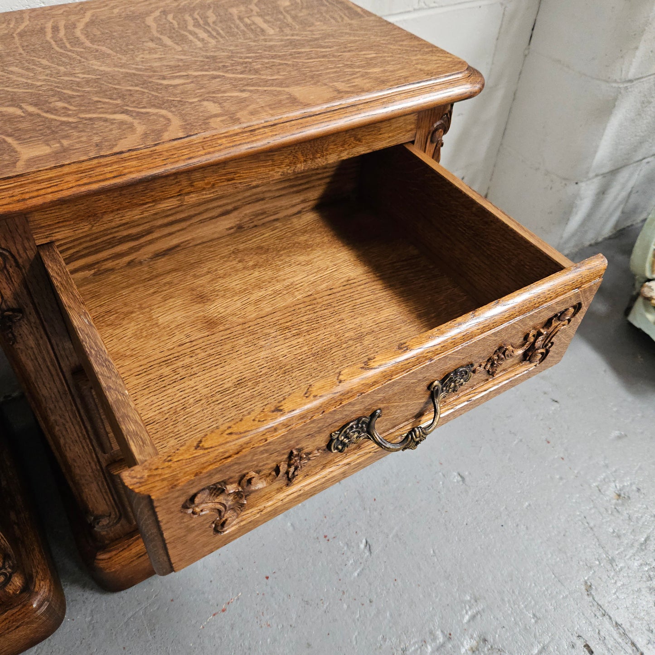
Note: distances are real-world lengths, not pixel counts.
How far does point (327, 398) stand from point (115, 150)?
292 mm

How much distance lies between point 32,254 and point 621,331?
1.41 metres

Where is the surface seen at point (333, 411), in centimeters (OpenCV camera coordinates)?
(0, 7, 46)

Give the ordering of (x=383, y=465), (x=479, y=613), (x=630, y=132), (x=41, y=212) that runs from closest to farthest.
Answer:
(x=41, y=212) → (x=479, y=613) → (x=383, y=465) → (x=630, y=132)

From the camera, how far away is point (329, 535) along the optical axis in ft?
3.37

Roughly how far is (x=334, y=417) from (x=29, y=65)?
0.51 metres

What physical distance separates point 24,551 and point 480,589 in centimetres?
76

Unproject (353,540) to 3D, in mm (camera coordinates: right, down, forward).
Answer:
(48, 398, 1019)

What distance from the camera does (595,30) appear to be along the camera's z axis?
122cm

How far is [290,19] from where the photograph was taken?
735 millimetres

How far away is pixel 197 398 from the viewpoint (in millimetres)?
582

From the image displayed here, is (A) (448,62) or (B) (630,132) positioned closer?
(A) (448,62)

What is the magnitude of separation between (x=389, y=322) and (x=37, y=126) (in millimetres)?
432

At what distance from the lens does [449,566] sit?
98 centimetres

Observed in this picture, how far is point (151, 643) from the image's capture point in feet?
2.89

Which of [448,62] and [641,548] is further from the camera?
[641,548]

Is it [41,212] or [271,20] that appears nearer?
[41,212]

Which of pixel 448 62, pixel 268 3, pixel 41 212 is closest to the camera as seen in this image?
pixel 41 212

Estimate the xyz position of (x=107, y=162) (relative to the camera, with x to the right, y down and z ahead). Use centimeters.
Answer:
(-19, -15, 48)

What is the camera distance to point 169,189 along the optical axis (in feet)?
1.78

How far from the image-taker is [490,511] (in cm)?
107

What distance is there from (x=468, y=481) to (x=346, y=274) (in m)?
0.60

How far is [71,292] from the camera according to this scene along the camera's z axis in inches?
19.8
